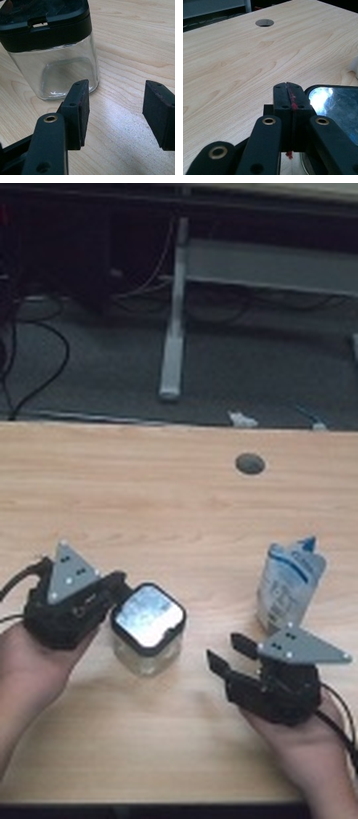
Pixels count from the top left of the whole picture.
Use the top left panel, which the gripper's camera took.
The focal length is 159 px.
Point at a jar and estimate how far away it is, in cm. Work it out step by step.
Pixel: (48, 46)
Opposite edges: (8, 53), (93, 40)
Span in pixels = √((93 − 8)² + (53 − 40)²) = 86 px
Real span ≈ 6.7 cm
Distance = focal length × real span ÷ span in pixels = 159 × 6.7 ÷ 86 = 12.4 cm
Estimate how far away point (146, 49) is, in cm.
21.3
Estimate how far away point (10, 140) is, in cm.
14.5
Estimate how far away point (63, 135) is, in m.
0.061
